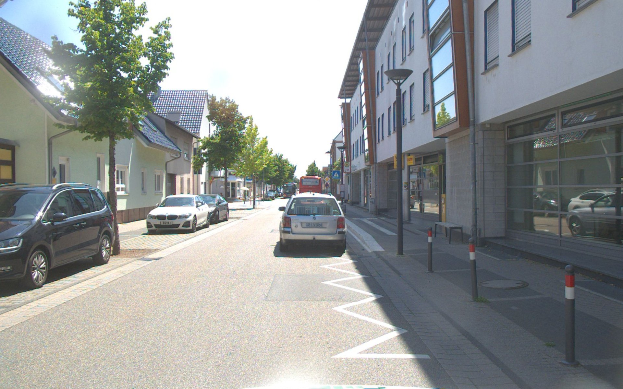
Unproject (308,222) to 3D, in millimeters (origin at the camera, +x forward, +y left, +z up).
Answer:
(12581, 186, -722)

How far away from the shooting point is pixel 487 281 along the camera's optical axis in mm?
8512

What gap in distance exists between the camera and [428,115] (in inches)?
759

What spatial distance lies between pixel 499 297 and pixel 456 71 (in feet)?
25.2

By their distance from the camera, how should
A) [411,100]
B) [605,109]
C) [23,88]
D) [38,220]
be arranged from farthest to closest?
[411,100], [23,88], [605,109], [38,220]

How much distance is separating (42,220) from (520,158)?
1079 cm

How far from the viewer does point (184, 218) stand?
20134mm

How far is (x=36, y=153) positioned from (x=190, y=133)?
2211cm

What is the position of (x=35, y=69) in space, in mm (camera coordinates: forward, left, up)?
(19639, 10551, 4370)

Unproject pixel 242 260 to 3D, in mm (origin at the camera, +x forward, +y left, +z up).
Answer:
(11936, 1694, -1492)

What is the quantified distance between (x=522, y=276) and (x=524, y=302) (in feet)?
6.78

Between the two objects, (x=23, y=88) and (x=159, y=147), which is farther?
(x=159, y=147)

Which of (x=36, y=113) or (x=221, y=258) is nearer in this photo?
(x=221, y=258)

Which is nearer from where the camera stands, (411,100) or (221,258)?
(221,258)

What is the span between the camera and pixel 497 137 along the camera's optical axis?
1344 centimetres

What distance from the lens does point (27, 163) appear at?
60.3 feet

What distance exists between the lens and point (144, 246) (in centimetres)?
1542

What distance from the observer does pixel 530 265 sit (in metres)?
10.0

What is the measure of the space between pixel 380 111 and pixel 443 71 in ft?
55.8

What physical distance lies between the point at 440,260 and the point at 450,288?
310 centimetres

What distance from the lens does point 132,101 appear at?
14393 mm

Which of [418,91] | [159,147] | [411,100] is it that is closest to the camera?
[418,91]

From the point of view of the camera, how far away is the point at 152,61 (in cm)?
1424
